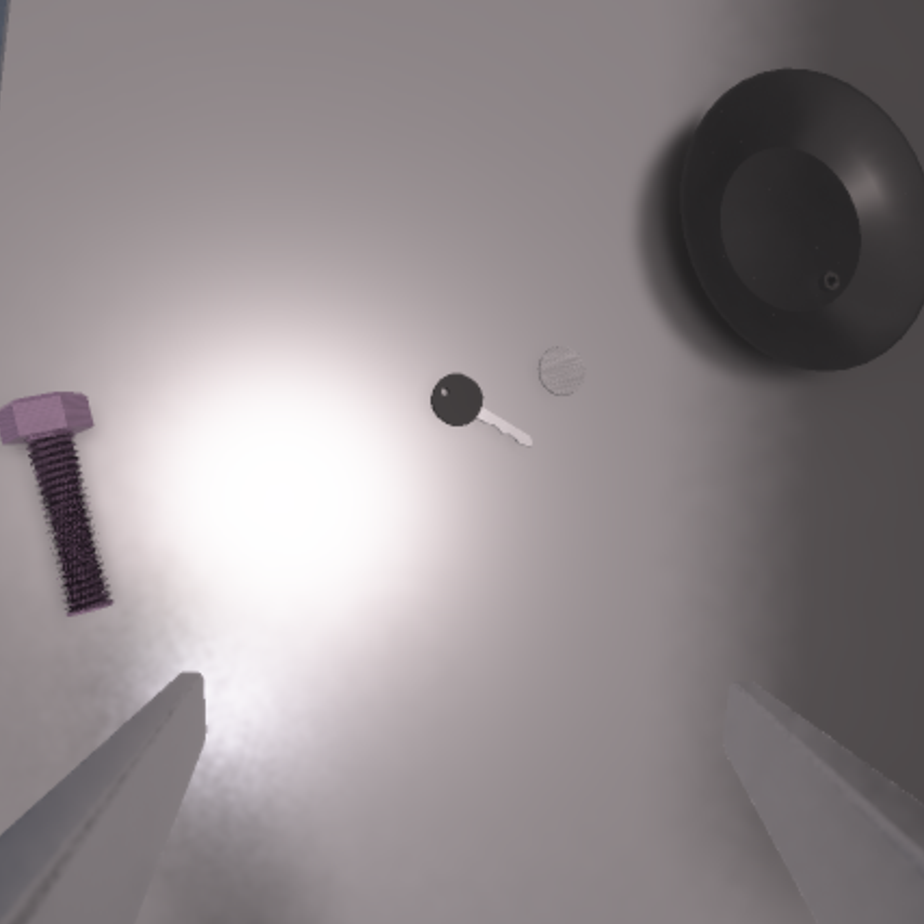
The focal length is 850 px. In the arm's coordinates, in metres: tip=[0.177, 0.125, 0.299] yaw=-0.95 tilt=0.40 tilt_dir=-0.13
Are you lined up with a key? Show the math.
Key: pixel (468, 407)
Spot straight below the gripper: (290, 597)
Gap right in the image ~ 0.084 m
Gap up in the image ~ 0.093 m
Image right, in the arm's axes = (cos(yaw), sin(yaw)) = (cos(-0.95), sin(-0.95)) = (0.582, -0.813)
Image up, in the arm's axes = (-sin(yaw), cos(yaw)) = (0.813, 0.582)
Move = gap right * image right + gap up * image up = 0.084 * (0.582, -0.813) + 0.093 * (0.813, 0.582) = (0.124, -0.014) m
Goal = tip + move = (0.177, 0.125) + (0.124, -0.014) = (0.301, 0.111) m
Distance to move = sqrt(0.124**2 + (-0.014)**2) = 0.125 m
Lined up (within 0.02 m)? 0.125 >= 0.02, so no
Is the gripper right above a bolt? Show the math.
Bolt: pixel (59, 487)
Spot straight below the gripper: (290, 597)
Gap right in the image ~ -0.098 m
Gap up in the image ~ 0.047 m
Image right, in the arm's axes = (cos(yaw), sin(yaw)) = (cos(-0.95), sin(-0.95)) = (0.582, -0.813)
Image up, in the arm's axes = (-sin(yaw), cos(yaw)) = (0.813, 0.582)
Move = gap right * image right + gap up * image up = -0.098 * (0.582, -0.813) + 0.047 * (0.813, 0.582) = (-0.019, 0.107) m
Goal = tip + move = (0.177, 0.125) + (-0.019, 0.107) = (0.158, 0.232) m
Distance to move = sqrt((-0.019)**2 + 0.107**2) = 0.109 m
Lined up (within 0.02 m)? 0.109 >= 0.02, so no
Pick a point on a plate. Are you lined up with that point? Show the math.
Plate: pixel (808, 215)
Spot straight below the gripper: (290, 597)
Gap right in the image ~ 0.286 m
Gap up in the image ~ 0.214 m
Image right, in the arm's axes = (cos(yaw), sin(yaw)) = (cos(-0.95), sin(-0.95)) = (0.582, -0.813)
Image up, in the arm's axes = (-sin(yaw), cos(yaw)) = (0.813, 0.582)
Move = gap right * image right + gap up * image up = 0.286 * (0.582, -0.813) + 0.214 * (0.813, 0.582) = (0.340, -0.108) m
Goal = tip + move = (0.177, 0.125) + (0.340, -0.108) = (0.517, 0.017) m
Distance to move = sqrt(0.340**2 + (-0.108)**2) = 0.357 m
Lined up (within 0.02 m)? 0.357 >= 0.02, so no
